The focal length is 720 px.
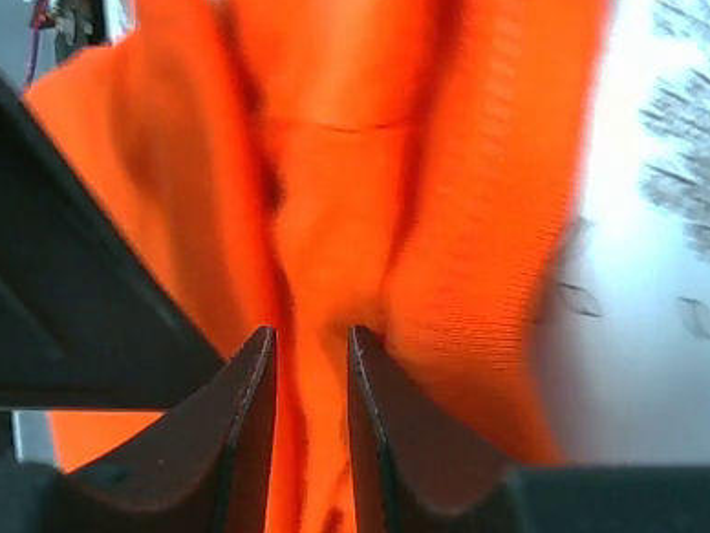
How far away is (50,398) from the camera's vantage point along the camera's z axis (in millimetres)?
139

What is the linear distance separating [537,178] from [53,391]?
0.099m

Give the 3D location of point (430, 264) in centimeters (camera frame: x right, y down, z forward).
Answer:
(1.3, 0.0, 12.8)

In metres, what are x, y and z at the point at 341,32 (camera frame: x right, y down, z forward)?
(-0.003, -0.043, 0.131)

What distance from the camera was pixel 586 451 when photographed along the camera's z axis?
115 mm

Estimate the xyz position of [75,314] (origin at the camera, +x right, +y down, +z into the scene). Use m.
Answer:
(-0.056, 0.010, 0.143)

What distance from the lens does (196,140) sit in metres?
0.176

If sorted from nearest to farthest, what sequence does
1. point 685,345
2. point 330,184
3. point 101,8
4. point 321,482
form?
point 685,345
point 330,184
point 321,482
point 101,8

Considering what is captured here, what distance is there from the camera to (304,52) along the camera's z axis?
0.152m

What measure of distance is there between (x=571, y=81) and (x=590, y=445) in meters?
0.056

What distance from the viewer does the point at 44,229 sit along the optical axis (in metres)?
0.140

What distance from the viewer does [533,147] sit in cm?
11.5

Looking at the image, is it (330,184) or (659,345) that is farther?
(330,184)

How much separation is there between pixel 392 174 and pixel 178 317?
57 mm

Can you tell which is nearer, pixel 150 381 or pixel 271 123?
pixel 150 381

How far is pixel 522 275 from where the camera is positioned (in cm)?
12.0

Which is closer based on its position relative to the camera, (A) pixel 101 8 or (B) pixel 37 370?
(B) pixel 37 370

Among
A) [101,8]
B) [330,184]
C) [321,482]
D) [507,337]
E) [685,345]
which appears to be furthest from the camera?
[101,8]

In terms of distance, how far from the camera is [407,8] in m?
0.123

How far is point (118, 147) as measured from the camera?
20.2cm

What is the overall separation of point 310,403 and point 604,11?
0.338ft

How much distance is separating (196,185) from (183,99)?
22 millimetres

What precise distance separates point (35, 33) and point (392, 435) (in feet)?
1.551
